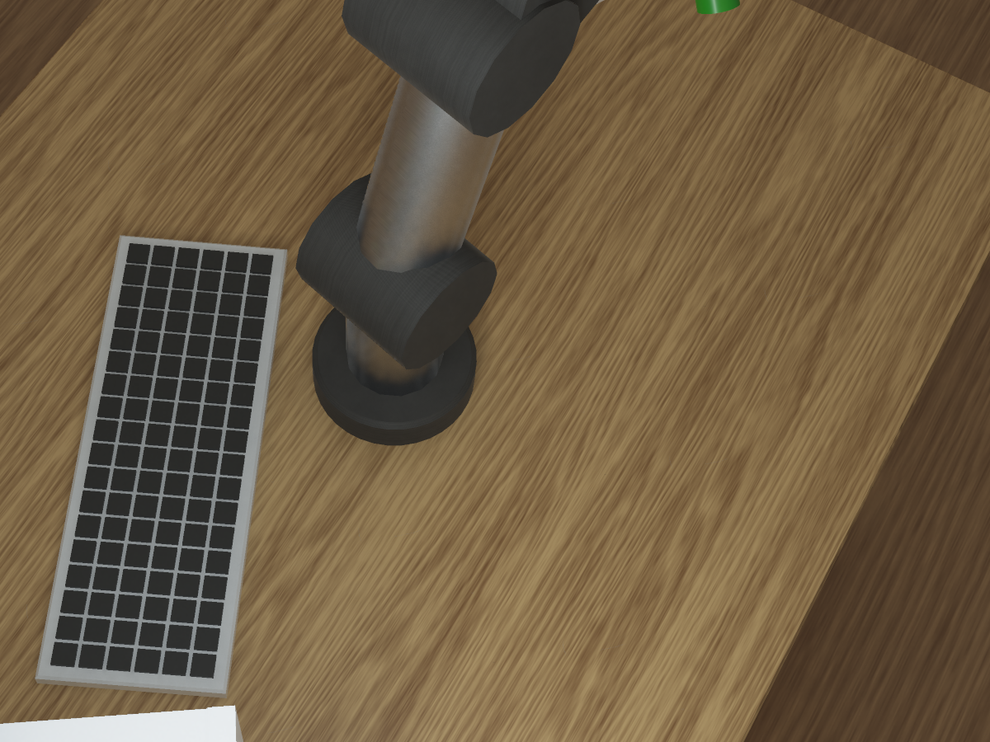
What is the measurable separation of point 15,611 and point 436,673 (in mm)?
298

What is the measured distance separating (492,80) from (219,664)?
0.472 meters

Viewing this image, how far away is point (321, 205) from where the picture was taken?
4.617 feet

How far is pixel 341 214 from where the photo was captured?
46.11 inches

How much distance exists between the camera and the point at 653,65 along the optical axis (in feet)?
4.900

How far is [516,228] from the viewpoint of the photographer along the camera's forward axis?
1.409 m

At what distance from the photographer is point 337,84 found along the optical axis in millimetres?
1464

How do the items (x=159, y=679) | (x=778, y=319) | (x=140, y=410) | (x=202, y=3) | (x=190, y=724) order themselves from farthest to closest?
1. (x=202, y=3)
2. (x=778, y=319)
3. (x=140, y=410)
4. (x=159, y=679)
5. (x=190, y=724)

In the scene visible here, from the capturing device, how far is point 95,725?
0.903 m

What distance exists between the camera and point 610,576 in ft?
4.182

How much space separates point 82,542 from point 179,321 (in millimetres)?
188

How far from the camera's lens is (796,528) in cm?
130.1

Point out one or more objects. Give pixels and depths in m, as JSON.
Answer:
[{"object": "keyboard", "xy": [166, 471], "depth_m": 1.277}]

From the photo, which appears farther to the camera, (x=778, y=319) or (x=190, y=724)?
(x=778, y=319)

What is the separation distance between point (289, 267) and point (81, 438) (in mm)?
213

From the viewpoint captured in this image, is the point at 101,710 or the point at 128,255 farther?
the point at 128,255

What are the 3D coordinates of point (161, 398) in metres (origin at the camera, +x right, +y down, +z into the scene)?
(-0.246, 0.020, 1.302)

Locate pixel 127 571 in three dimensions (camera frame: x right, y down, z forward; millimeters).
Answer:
(-258, 141, 1236)
